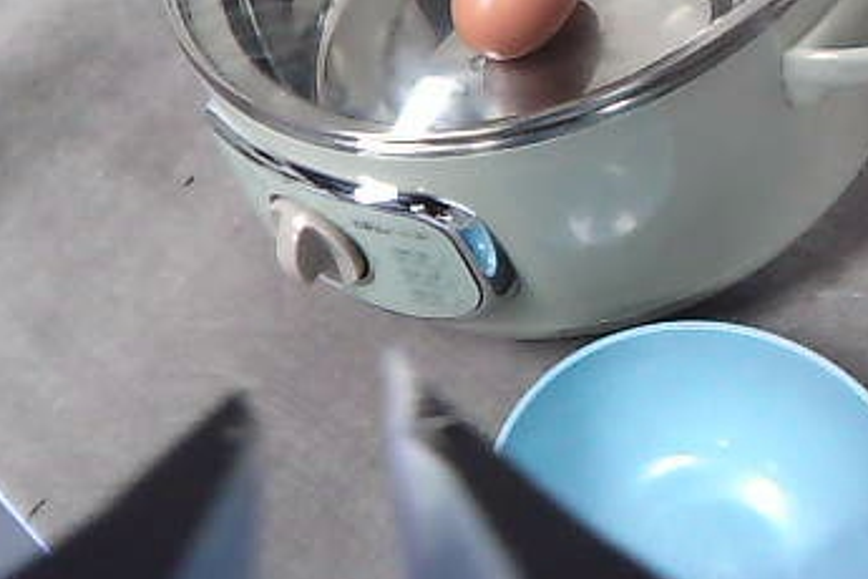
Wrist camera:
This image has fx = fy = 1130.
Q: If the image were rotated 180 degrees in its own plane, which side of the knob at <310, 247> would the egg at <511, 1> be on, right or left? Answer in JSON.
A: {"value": "left"}
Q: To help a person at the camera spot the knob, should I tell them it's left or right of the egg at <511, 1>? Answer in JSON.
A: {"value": "left"}
